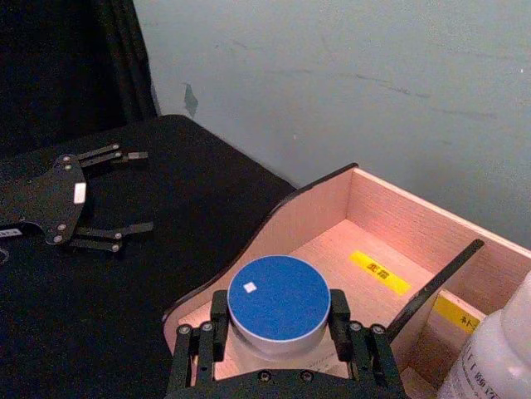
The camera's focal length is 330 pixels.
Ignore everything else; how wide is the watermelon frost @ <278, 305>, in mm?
About 46 mm
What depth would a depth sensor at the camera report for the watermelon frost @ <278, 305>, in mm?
About 145 mm
